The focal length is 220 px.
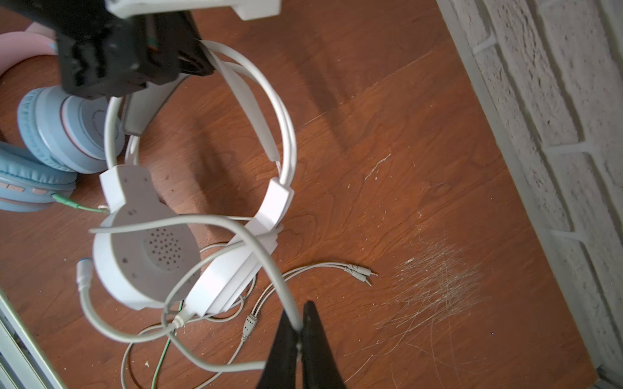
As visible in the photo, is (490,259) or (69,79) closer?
(69,79)

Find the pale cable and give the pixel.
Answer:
[202,218]

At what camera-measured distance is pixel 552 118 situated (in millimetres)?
298

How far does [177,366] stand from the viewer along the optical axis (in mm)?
310

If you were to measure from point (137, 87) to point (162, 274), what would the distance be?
144 mm

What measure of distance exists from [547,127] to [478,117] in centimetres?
8.3

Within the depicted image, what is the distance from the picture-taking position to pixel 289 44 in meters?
0.303

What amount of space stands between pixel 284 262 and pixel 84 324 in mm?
282

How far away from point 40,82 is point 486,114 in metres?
0.626

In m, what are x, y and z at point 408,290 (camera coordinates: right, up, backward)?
(0.168, -0.145, -0.334)

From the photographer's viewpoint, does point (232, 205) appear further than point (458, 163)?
No

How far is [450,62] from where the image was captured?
1.060 ft

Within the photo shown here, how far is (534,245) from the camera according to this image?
0.348 meters

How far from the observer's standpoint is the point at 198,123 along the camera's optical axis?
0.297 meters

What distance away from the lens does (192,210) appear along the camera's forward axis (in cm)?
30.2

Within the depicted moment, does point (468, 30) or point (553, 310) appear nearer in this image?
point (468, 30)

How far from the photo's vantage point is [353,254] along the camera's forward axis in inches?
12.76

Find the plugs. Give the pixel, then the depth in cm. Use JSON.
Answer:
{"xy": [359, 272], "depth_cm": 32.0}

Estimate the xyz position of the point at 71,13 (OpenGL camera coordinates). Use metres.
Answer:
(-0.116, 0.085, -0.111)
